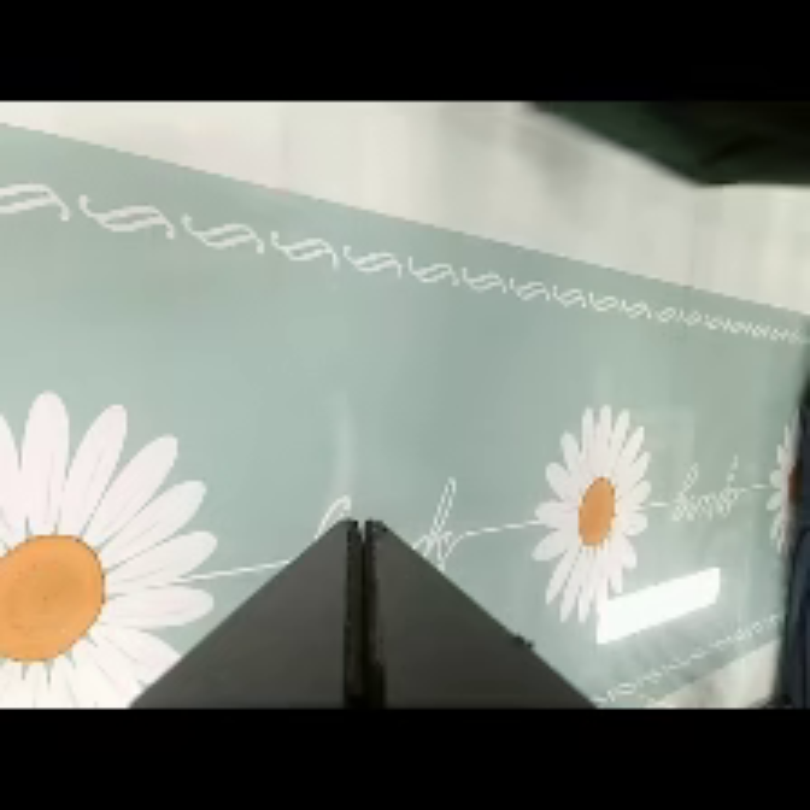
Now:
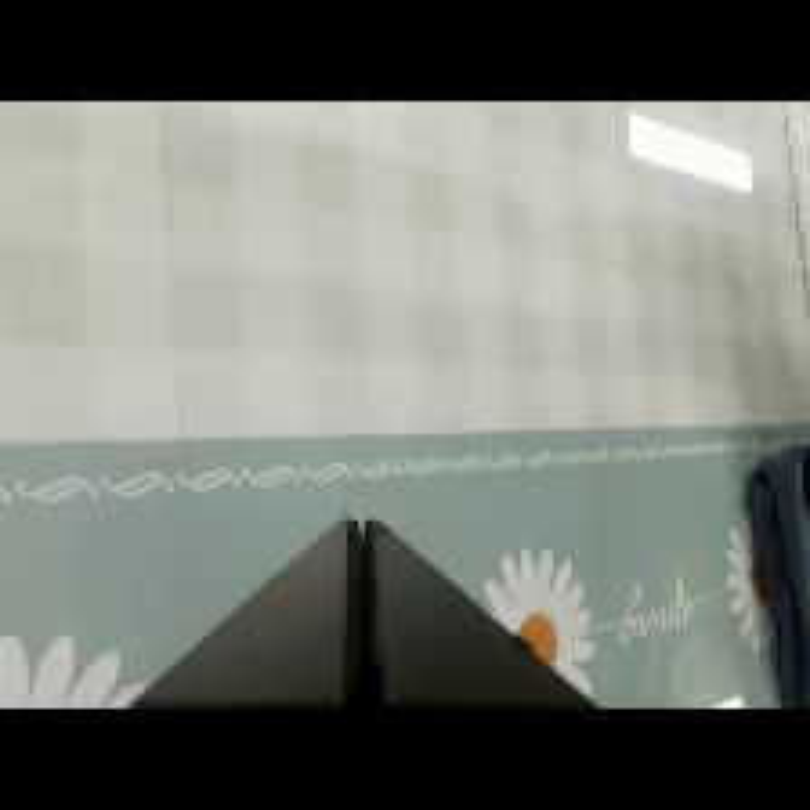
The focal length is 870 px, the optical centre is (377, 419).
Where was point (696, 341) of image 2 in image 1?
[797, 215]
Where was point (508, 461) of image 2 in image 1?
[608, 303]
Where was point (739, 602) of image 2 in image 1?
[775, 500]
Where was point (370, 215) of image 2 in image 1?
out of view
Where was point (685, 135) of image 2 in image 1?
out of view
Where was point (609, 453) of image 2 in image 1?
[700, 318]
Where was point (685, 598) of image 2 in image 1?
[733, 487]
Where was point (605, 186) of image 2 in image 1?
out of view
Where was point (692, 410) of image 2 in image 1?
[779, 290]
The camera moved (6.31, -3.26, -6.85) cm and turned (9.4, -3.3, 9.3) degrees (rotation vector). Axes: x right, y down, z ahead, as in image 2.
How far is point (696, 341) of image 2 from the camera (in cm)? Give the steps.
Same point in image 1: (797, 215)
Lens distortion: small
Without the rotation = (797, 215) rotated by (-9.4, 3.3, -9.3) degrees = (819, 289)
Disparity in x = 819 - 696 = 123 px
Pixels from centre = 819 - 377 = 442 px
Depth = (focal length * move right - pixels from centre * move ahead) / disparity = (870 * 6.31 - 442 * (-6.85)) / 123 = (5489.7 - (-3027.7)) / 123 = 8517.4 / 123 = 69.2 cm
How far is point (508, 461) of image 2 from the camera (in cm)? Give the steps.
Same point in image 1: (608, 303)
Lens distortion: small
Without the rotation = (608, 303) rotated by (-9.4, 3.3, -9.3) degrees = (649, 405)
Disparity in x = 649 - 508 = 141 px
Pixels from centre = 649 - 377 = 272 px
Depth = (focal length * move right - pixels from centre * move ahead) / disparity = (870 * 6.31 - 272 * (-6.85)) / 141 = (5489.7 - (-1863.2)) / 141 = 7352.9 / 141 = 52.1 cm
